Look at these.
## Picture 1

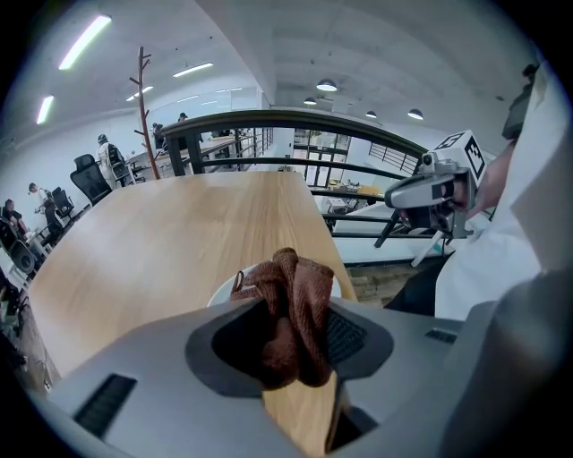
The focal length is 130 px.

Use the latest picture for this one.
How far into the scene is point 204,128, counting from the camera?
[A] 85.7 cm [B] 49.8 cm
[B] 49.8 cm
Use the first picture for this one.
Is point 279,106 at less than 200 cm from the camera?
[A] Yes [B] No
[B] No
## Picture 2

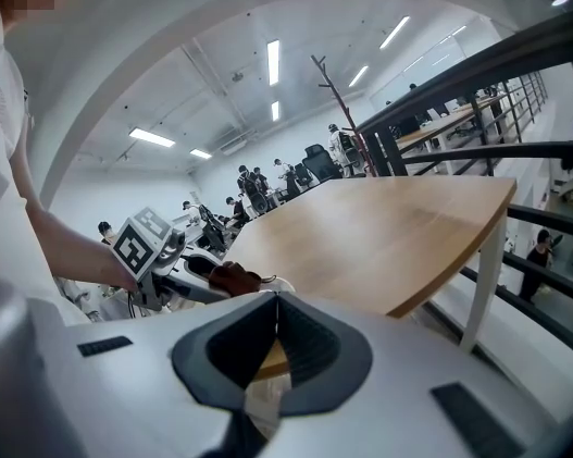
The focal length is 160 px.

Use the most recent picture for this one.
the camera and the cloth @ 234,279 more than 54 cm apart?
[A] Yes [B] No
[B] No
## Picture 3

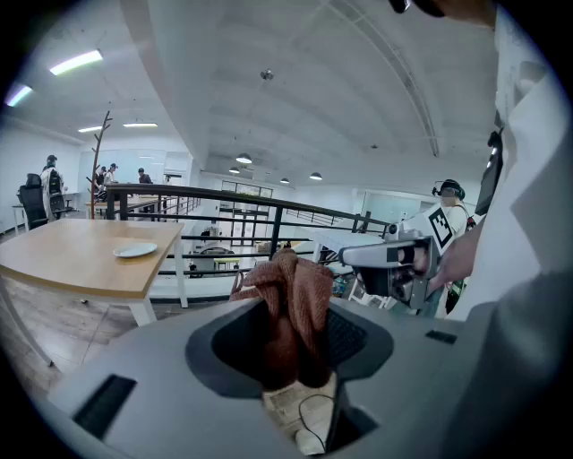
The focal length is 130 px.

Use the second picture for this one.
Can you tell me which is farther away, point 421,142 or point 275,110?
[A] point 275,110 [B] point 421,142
[A] point 275,110
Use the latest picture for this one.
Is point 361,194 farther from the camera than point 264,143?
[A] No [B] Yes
[B] Yes
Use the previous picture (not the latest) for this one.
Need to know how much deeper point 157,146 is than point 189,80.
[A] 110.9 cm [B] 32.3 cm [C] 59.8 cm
[A] 110.9 cm
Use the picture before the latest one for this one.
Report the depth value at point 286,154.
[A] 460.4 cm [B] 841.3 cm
[A] 460.4 cm
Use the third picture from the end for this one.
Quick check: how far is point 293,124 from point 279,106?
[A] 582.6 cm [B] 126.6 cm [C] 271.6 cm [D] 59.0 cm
[A] 582.6 cm
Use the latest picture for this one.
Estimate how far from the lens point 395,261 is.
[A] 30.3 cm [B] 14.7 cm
[B] 14.7 cm
